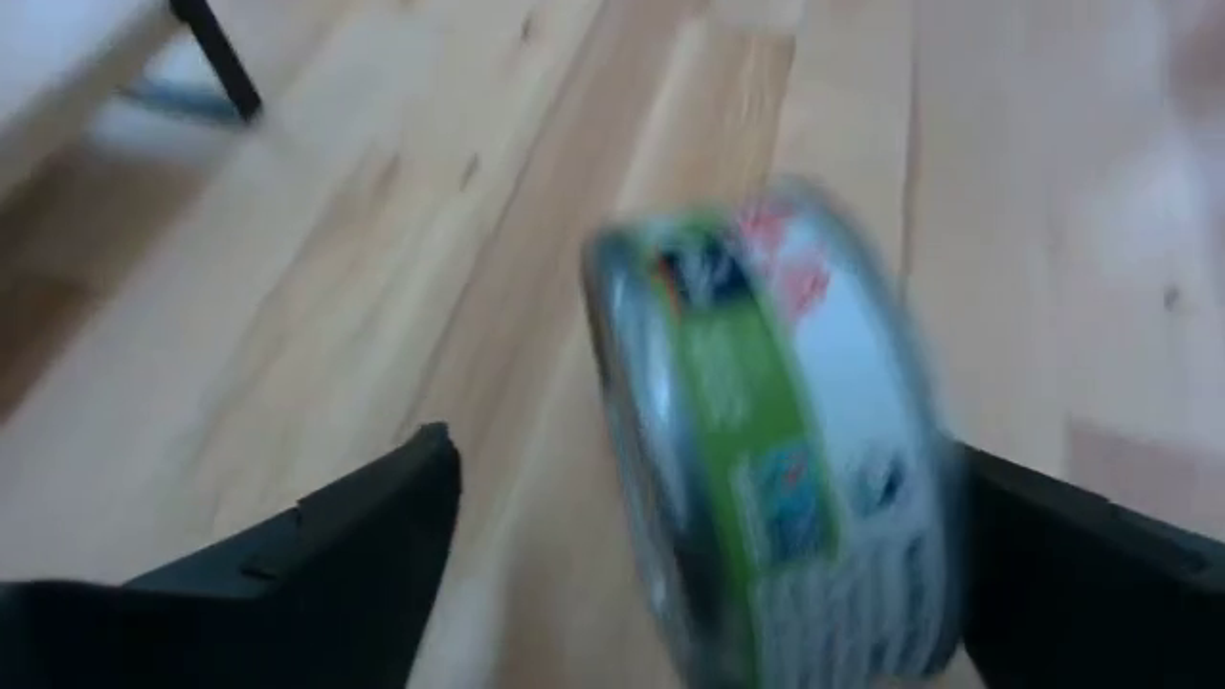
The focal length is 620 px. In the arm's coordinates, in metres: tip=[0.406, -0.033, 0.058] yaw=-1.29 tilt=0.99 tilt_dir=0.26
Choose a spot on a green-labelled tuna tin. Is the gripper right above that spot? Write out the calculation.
Green-labelled tuna tin: at (793, 487)
Where the gripper would land: (675, 458)
Error right in the picture: about 0.008 m
Error up in the picture: about -0.021 m
Picture right, in the arm's axes = (cos(yaw), sin(yaw)) = (cos(-1.29), sin(-1.29)) = (0.277, -0.961)
Picture up, in the arm's axes = (-sin(yaw), cos(yaw)) = (0.961, 0.277)
Move = error right * picture right + error up * picture up = 0.008 * (0.277, -0.961) + (-0.021) * (0.961, 0.277) = (-0.018, -0.014) m
Goal = tip + move = (0.406, -0.033) + (-0.018, -0.014) = (0.388, -0.047) m
Length of the move = sqrt((-0.018)^2 + (-0.014)^2) = 0.023 m
Lined up (within 0.02 m)? 0.023 >= 0.02, so no
